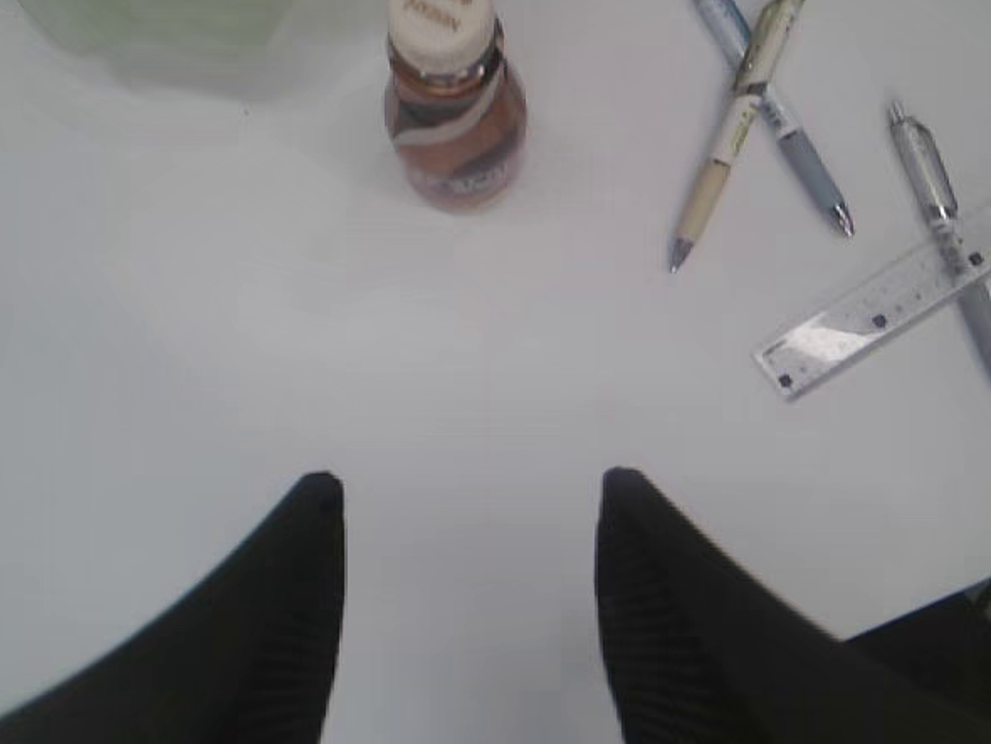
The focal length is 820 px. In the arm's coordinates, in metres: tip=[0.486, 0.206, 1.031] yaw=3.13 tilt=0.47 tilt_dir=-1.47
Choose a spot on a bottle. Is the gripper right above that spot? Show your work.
Bottle: at (456, 96)
Where the gripper would land: (493, 434)
Error right in the image ≈ -0.011 m
Error up in the image ≈ 0.118 m
Image right, in the arm's axes = (cos(yaw), sin(yaw)) = (cos(3.13), sin(3.13)) = (-1.000, 0.012)
Image up, in the arm's axes = (-sin(yaw), cos(yaw)) = (-0.012, -1.000)
Move = error right · image right + error up · image up = -0.011 · (-1.000, 0.012) + 0.118 · (-0.012, -1.000) = (0.010, -0.118) m
Goal = tip + move = (0.486, 0.206) + (0.010, -0.118) = (0.496, 0.088) m
Distance to move = √(0.010² + (-0.118)²) = 0.118 m
Lined up (within 0.02 m)? 0.118 ≥ 0.02, so no
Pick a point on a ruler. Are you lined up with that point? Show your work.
Ruler: at (914, 286)
Where the gripper would land: (493, 434)
Error right in the image ≈ 0.193 m
Error up in the image ≈ 0.070 m
Image right, in the arm's axes = (cos(yaw), sin(yaw)) = (cos(3.13), sin(3.13)) = (-1.000, 0.012)
Image up, in the arm's axes = (-sin(yaw), cos(yaw)) = (-0.012, -1.000)
Move = error right · image right + error up · image up = 0.193 · (-1.000, 0.012) + 0.070 · (-0.012, -1.000) = (-0.194, -0.068) m
Goal = tip + move = (0.486, 0.206) + (-0.194, -0.068) = (0.292, 0.138) m
Distance to move = √((-0.194)² + (-0.068)²) = 0.206 m
Lined up (within 0.02 m)? 0.206 ≥ 0.02, so no
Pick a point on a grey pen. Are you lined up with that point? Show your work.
Grey pen: at (716, 5)
Where the gripper would land: (493, 434)
Error right in the image ≈ 0.105 m
Error up in the image ≈ 0.204 m
Image right, in the arm's axes = (cos(yaw), sin(yaw)) = (cos(3.13), sin(3.13)) = (-1.000, 0.012)
Image up, in the arm's axes = (-sin(yaw), cos(yaw)) = (-0.012, -1.000)
Move = error right · image right + error up · image up = 0.105 · (-1.000, 0.012) + 0.204 · (-0.012, -1.000) = (-0.107, -0.203) m
Goal = tip + move = (0.486, 0.206) + (-0.107, -0.203) = (0.379, 0.003) m
Distance to move = √((-0.107)² + (-0.203)²) = 0.229 m
Lined up (within 0.02 m)? 0.229 ≥ 0.02, so no
